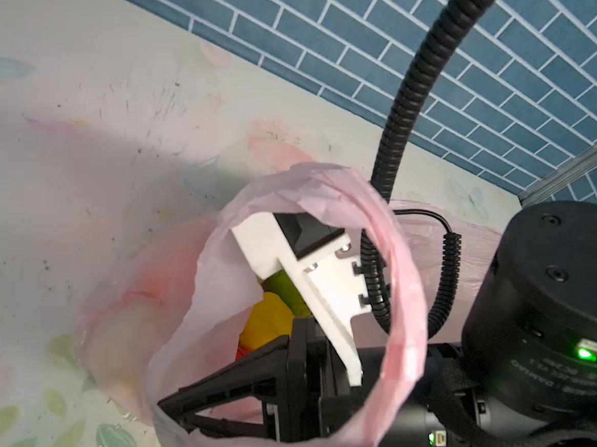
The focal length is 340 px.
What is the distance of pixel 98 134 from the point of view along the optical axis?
0.424 m

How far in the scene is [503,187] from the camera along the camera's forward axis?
3.109 ft

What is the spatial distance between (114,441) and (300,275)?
25.6 centimetres

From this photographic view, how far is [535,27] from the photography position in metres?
0.628

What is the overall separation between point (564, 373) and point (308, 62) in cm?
65.6

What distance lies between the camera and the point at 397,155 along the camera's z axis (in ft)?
0.410

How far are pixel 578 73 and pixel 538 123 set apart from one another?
113 millimetres

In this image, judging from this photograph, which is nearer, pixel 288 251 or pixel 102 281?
pixel 288 251

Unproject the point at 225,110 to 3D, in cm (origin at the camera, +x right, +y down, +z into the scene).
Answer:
(-11.0, -15.5, 54.4)

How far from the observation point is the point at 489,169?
0.896 m

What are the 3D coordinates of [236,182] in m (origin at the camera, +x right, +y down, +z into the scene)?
(-0.085, -0.048, 0.483)

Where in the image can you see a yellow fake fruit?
(264, 327)

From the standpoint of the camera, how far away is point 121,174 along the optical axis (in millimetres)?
410

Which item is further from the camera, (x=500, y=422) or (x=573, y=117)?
(x=573, y=117)

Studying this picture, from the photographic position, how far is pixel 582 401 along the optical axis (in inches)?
4.34

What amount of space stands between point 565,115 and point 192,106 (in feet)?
2.580

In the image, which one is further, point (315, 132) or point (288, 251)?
point (315, 132)

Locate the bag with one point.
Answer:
[126, 333]

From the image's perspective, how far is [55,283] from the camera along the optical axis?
321 millimetres
